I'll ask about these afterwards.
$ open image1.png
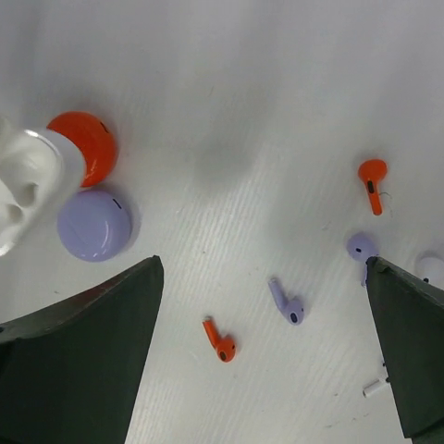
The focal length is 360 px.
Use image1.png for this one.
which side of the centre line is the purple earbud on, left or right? right
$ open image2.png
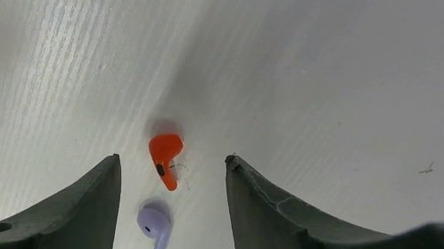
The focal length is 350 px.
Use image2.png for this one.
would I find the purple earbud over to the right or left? left
